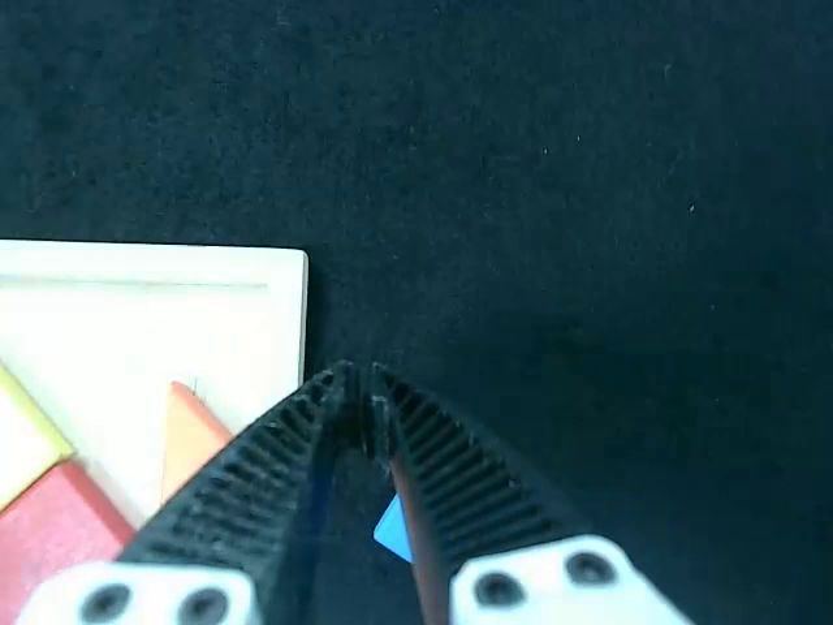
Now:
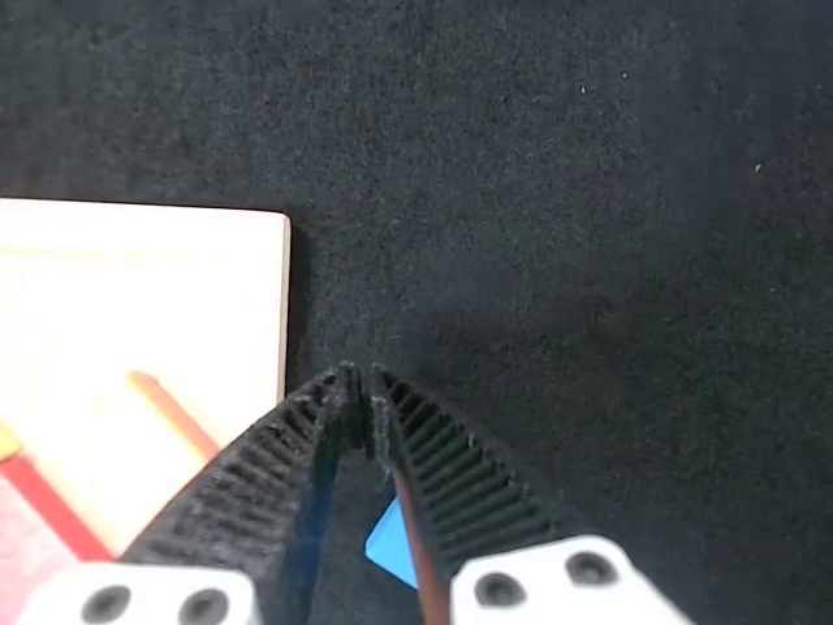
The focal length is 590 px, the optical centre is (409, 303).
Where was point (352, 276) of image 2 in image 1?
[359, 302]
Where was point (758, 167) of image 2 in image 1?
[692, 208]
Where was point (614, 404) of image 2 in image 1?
[586, 407]
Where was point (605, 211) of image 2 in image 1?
[568, 246]
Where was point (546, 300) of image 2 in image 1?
[522, 319]
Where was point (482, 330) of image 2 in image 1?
[470, 345]
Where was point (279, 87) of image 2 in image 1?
[299, 153]
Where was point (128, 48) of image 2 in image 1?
[178, 125]
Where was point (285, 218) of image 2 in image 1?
[304, 253]
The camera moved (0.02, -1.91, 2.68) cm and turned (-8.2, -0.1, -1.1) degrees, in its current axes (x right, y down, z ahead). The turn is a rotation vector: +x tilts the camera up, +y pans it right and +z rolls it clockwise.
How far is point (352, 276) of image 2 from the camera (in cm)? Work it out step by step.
In image 1: (359, 302)
Lens distortion: small
Corrected for the turn = (359, 302) rotated by (8.2, 0.1, 1.1) degrees = (360, 216)
Parallax in y = 216 − 276 = -60 px
Pixels from centre = 216 − 303 = -87 px
Depth = (focal length × move down − pixels from centre × move ahead) / parallax = (590 × (-1.91) − (-87) × 2.68) / (-60) = (-1126.9 − (-233.16)) / (-60) = -893.74 / (-60) = 14.9 cm
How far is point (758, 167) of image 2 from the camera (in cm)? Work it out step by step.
In image 1: (692, 208)
Lens distortion: small
Corrected for the turn = (692, 208) rotated by (8.2, 0.1, 1.1) degrees = (705, 124)
Parallax in x = 705 − 758 = -53 px
Pixels from centre = 705 − 409 = 296 px
Depth = (focal length × move right − pixels from centre × move ahead) / parallax = (590 × 0.02 − 296 × 2.68) / (-53) = (11.8 − 793.28) / (-53) = -781.48 / (-53) = 14.7 cm
